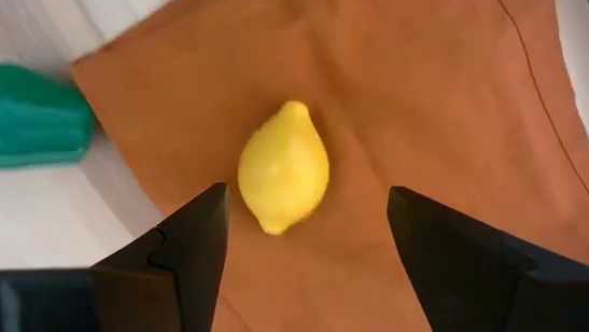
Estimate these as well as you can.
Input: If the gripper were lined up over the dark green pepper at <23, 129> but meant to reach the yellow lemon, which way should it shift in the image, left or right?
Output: right
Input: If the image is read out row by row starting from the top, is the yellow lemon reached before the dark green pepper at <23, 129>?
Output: no
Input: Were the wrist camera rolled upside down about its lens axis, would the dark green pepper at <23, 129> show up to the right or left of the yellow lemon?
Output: right
